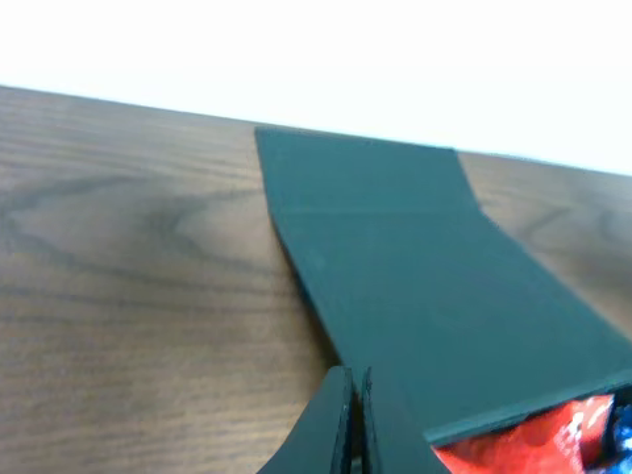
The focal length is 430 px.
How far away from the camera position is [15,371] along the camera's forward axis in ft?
0.70

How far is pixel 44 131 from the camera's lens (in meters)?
0.28

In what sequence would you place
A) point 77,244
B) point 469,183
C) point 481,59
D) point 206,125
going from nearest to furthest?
point 77,244, point 206,125, point 481,59, point 469,183

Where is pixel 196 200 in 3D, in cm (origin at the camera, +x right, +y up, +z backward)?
(-7.8, 2.4, -29.2)

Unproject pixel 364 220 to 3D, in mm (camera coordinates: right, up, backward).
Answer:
(38, 13, -329)

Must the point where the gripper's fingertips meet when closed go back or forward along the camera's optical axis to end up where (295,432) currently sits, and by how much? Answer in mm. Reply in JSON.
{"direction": "back", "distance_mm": 30}

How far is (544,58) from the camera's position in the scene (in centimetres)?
36.2

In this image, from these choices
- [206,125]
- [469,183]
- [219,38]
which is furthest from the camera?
[469,183]

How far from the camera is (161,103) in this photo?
0.33 m

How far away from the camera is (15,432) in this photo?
201 millimetres

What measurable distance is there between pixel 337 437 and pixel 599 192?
55.3 centimetres

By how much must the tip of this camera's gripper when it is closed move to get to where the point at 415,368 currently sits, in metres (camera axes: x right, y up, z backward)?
(0.043, -0.032, -0.117)

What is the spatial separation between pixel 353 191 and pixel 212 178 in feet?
0.36

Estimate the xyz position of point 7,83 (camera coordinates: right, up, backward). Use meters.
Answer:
(-0.198, 0.099, -0.293)

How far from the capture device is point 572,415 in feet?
0.72

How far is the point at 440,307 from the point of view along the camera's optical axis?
258 millimetres

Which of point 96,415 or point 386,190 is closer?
point 96,415

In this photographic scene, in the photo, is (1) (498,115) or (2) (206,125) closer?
(2) (206,125)

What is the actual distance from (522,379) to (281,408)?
0.439 ft

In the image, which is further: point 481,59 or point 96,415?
point 481,59

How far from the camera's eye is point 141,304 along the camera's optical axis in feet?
0.81

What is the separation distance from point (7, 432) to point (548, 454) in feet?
0.84

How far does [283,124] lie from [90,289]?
0.656ft

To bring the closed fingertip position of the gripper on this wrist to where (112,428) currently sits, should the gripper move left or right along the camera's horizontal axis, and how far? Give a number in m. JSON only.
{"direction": "left", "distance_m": 0.105}

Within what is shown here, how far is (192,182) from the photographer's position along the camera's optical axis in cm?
29.8

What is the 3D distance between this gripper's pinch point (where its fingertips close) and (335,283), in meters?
0.17

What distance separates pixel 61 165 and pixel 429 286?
0.24 meters
